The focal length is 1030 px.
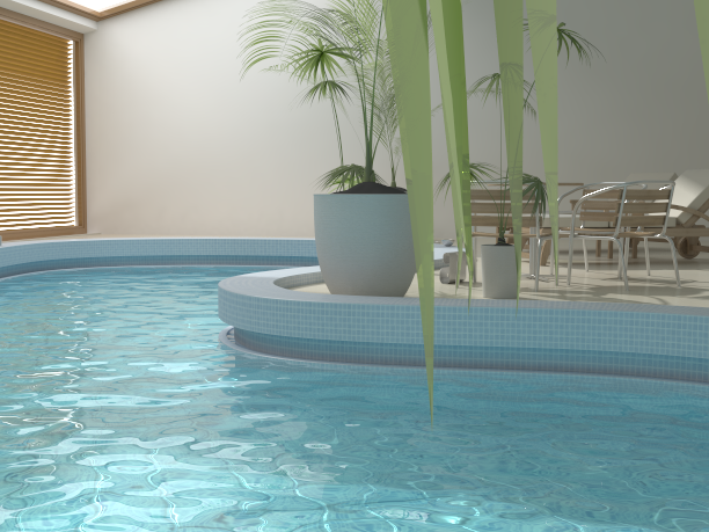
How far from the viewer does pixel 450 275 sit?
24.2 feet

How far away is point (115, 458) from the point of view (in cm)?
351

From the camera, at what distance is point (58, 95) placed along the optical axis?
1504cm

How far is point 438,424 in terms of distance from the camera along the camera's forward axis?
4.09 metres

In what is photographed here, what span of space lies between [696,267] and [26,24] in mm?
9200

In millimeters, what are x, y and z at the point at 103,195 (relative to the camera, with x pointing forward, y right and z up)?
(15368, -3801, 1072)

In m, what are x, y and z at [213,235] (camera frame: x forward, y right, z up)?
(14.97, -2.07, 0.44)

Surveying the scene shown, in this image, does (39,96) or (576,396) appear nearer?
(576,396)

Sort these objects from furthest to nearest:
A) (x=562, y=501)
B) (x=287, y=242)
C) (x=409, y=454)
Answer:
1. (x=287, y=242)
2. (x=409, y=454)
3. (x=562, y=501)

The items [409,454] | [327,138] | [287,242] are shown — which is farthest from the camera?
[327,138]

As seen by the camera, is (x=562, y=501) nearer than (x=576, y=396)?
Yes

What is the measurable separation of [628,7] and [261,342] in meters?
9.65

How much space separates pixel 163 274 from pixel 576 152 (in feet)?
19.6

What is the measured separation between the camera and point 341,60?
571 inches

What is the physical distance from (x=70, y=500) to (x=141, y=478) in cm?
30

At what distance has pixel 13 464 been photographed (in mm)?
3407

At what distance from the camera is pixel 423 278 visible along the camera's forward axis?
22cm

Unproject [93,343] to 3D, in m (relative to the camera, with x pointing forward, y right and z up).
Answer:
(6.12, -1.58, -0.47)

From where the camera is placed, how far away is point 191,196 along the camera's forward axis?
15094 mm

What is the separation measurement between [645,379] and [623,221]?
218cm

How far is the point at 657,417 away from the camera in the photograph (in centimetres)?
428

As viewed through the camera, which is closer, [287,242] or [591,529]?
[591,529]

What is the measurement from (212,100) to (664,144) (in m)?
6.28
